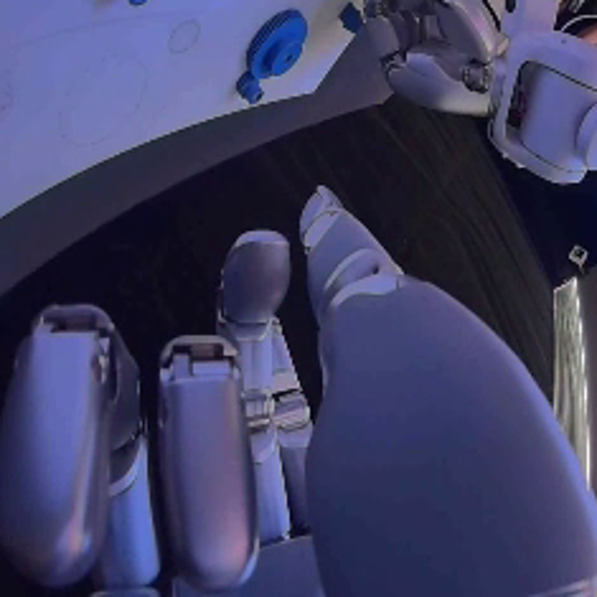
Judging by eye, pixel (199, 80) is 0.25 m from the camera.
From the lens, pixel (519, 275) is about 1.90 m away.
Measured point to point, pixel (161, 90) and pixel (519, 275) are 2.26 m apart.
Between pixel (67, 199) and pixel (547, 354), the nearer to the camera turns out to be pixel (67, 199).
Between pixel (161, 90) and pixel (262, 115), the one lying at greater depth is pixel (262, 115).
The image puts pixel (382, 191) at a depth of 1.22 m.
